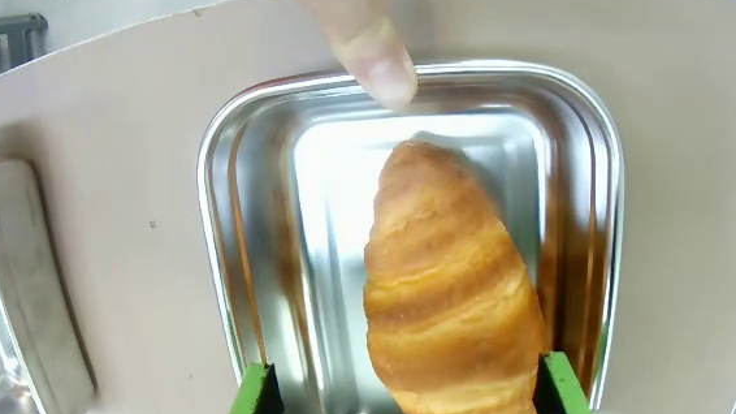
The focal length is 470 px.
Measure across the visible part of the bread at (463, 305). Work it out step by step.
Actual size ≈ 5.8 cm
Edge pixels: (364, 305), (540, 305)
Size in pixels = 540 − 364 = 176 px
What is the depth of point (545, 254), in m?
0.18
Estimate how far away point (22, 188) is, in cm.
19.3
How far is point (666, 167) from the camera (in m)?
0.17
